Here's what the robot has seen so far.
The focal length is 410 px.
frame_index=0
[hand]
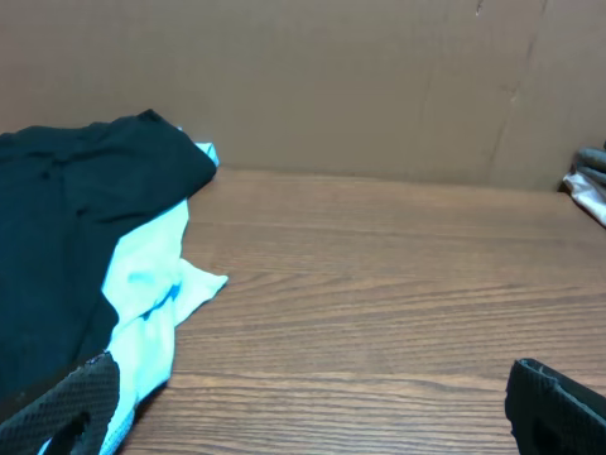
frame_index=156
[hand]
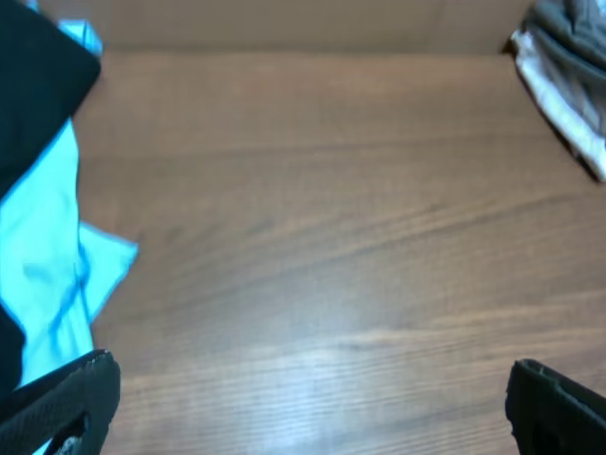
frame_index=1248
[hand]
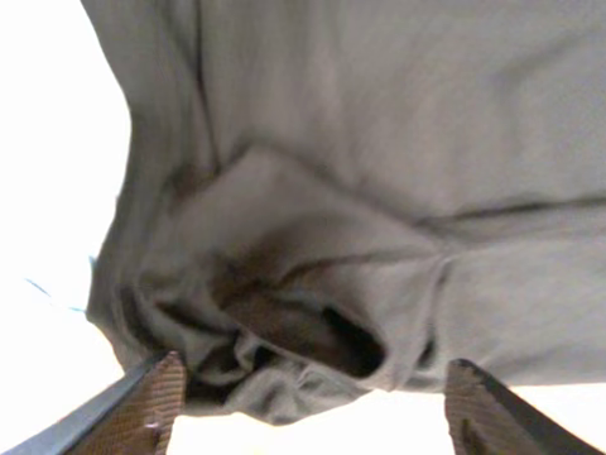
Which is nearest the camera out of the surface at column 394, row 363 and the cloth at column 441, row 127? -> Checking the surface at column 394, row 363 against the cloth at column 441, row 127, the one with less depth is the cloth at column 441, row 127.
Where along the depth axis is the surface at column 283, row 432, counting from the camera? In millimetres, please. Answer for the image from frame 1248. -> Relative to the camera, the surface at column 283, row 432 sits at a depth of 305 mm.
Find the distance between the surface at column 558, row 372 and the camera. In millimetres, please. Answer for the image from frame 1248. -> The depth of the surface at column 558, row 372 is 288 mm.
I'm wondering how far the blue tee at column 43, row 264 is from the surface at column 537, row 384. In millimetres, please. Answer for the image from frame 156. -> The distance of the surface at column 537, row 384 from the blue tee at column 43, row 264 is about 349 mm.
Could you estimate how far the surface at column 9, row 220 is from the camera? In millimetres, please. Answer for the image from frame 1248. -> Along the camera's viewing axis, the surface at column 9, row 220 is 210 mm out.
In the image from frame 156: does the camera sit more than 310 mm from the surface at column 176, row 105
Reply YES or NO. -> YES
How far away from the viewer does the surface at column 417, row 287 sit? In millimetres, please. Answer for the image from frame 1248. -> The distance between the lens and the surface at column 417, row 287 is 254 mm.
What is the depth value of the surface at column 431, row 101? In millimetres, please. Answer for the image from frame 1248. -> Looking through the camera, the surface at column 431, row 101 is about 207 mm away.
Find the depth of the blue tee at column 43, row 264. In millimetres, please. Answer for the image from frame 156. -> From the lens, the blue tee at column 43, row 264 is about 324 mm away.
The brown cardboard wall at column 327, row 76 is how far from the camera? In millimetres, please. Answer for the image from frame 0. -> The camera is separated from the brown cardboard wall at column 327, row 76 by 561 mm.
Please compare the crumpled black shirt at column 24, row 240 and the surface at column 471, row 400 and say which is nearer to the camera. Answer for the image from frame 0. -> The nearer to the camera, of the crumpled black shirt at column 24, row 240 and the surface at column 471, row 400, is the surface at column 471, row 400.
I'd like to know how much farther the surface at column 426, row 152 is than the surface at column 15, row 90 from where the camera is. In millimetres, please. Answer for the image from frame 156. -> The surface at column 426, row 152 is more remote from the camera than the surface at column 15, row 90 by 88 mm.
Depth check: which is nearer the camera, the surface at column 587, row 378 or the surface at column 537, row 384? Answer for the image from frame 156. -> Measured from the camera, the closer of the surface at column 587, row 378 and the surface at column 537, row 384 is the surface at column 537, row 384.
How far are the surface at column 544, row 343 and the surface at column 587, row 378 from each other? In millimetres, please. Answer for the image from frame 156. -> As the crow flies, the surface at column 544, row 343 to the surface at column 587, row 378 is 45 mm.
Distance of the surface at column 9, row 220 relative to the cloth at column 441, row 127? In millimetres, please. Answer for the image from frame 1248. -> The vector from the cloth at column 441, row 127 to the surface at column 9, row 220 has a length of 226 mm.
